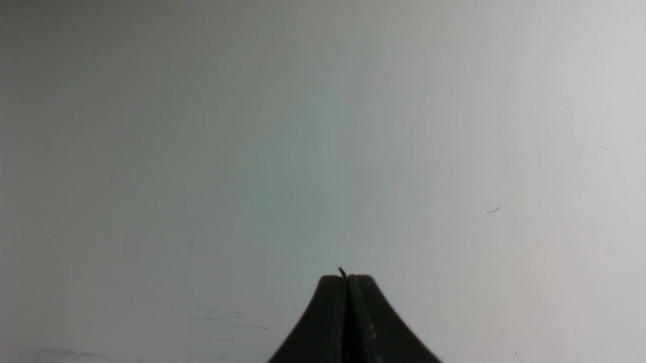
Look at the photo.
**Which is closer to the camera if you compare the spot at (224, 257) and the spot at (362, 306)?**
spot at (362, 306)

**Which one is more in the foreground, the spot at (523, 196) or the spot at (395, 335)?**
spot at (395, 335)

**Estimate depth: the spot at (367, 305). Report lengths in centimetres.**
9.4

